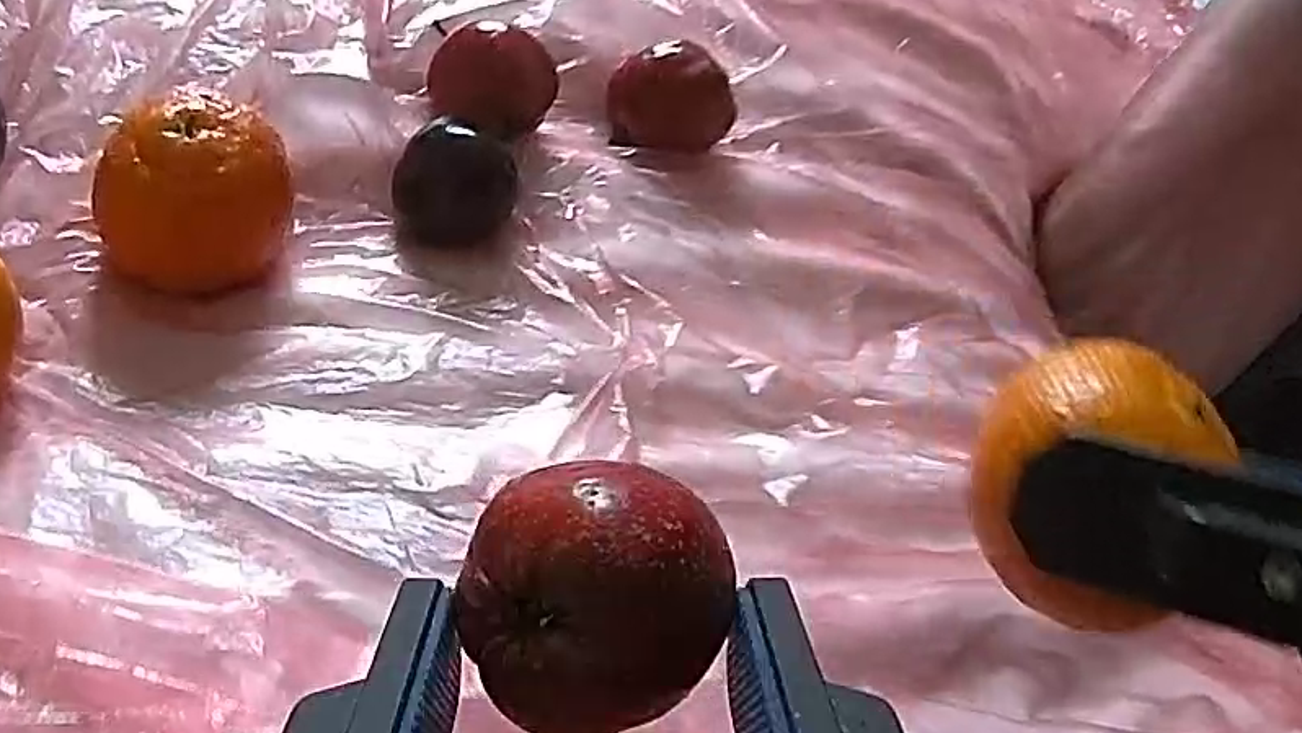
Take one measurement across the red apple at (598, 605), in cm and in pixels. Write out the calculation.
True span ≈ 3.2 cm
Opposite edges: (552, 466), (639, 727)
Apparent span = √((639 - 552)² + (727 - 466)²) = 275 px
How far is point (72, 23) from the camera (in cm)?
23.1
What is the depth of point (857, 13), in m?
0.349
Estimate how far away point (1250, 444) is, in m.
0.261
